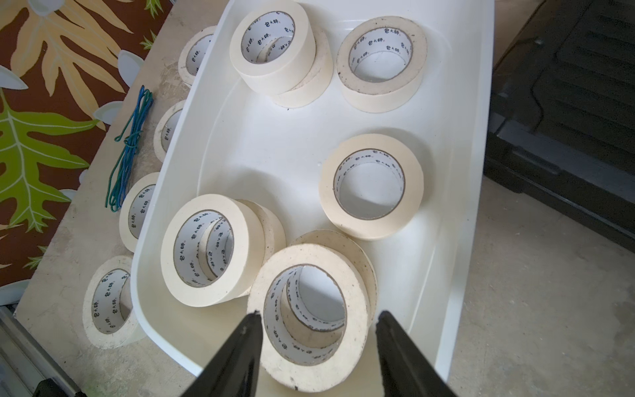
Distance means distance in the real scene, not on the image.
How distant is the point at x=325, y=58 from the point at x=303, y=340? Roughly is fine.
~0.33 m
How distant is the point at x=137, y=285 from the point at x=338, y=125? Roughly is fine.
~0.31 m
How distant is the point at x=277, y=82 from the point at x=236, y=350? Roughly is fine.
~0.29 m
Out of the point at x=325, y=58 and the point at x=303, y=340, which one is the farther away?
The point at x=325, y=58, I'd say.
